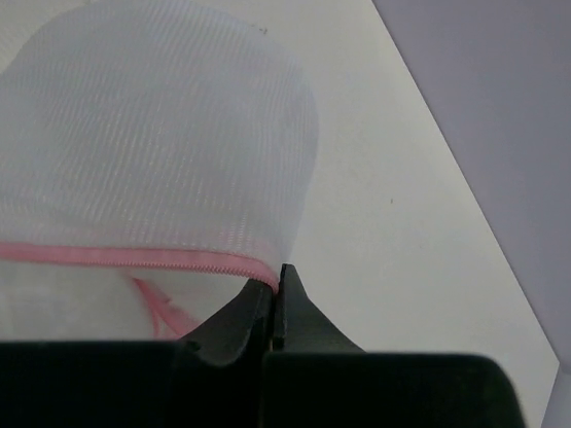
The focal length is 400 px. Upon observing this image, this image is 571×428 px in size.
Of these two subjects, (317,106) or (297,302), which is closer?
(297,302)

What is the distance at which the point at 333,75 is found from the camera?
17.03 inches

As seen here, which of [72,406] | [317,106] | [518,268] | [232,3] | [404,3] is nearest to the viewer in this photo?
[72,406]

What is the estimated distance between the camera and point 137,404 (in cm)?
3.1

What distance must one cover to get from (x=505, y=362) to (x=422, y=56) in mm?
515

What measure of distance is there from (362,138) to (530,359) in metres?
0.565

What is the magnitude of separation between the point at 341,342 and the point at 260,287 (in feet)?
0.134

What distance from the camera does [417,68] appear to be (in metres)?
0.499

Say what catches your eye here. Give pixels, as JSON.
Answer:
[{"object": "laundry bag", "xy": [142, 137]}]

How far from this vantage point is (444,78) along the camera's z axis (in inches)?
19.20

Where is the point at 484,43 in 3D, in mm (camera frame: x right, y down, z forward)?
(215, -184, 430)

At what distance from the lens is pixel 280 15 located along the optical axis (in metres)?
0.393

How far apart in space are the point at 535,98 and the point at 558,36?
0.072m

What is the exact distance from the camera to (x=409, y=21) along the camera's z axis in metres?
0.461

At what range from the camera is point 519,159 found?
0.507 metres

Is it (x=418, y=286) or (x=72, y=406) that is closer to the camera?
(x=72, y=406)

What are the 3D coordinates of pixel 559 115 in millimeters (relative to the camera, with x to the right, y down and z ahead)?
(304, -109, 437)

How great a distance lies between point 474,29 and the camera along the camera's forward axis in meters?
0.425
